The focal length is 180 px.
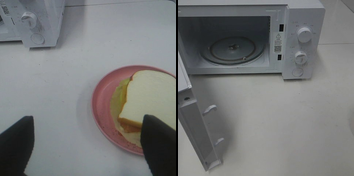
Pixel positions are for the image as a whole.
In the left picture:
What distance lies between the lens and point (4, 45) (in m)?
0.567

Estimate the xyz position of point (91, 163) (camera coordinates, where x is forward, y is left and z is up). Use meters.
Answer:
(0.342, -0.006, -0.138)

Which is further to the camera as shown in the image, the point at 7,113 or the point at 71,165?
the point at 7,113

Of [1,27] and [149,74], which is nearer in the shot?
[149,74]

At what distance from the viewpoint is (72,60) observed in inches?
19.87

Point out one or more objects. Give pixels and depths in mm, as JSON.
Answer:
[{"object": "sandwich", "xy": [153, 97], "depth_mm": 352}, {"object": "round pink plate", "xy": [104, 106], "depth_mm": 403}]

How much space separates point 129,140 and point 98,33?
1.154 feet

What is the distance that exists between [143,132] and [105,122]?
10.53 inches

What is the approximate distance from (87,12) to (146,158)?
61.5cm

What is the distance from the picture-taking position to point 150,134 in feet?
0.351

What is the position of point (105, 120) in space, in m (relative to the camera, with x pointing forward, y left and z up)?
(0.385, -0.036, -0.067)

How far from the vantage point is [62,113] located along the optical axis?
40.7 centimetres

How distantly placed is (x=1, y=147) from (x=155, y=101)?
0.314 metres

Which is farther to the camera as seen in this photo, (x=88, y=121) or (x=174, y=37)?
(x=174, y=37)

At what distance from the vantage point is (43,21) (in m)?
0.455

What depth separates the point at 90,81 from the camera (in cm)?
45.6

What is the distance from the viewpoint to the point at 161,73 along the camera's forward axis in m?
0.387

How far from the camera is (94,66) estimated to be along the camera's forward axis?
0.486m
